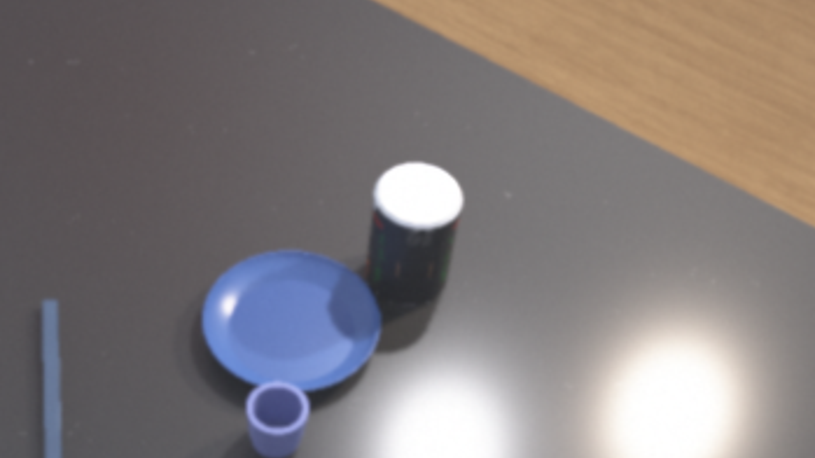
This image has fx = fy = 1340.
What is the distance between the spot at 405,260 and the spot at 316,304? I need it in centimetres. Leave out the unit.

9

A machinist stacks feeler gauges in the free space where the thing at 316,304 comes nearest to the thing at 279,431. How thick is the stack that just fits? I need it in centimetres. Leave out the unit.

1

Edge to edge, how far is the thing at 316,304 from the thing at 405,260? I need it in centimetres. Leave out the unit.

1

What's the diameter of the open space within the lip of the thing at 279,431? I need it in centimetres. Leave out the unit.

4

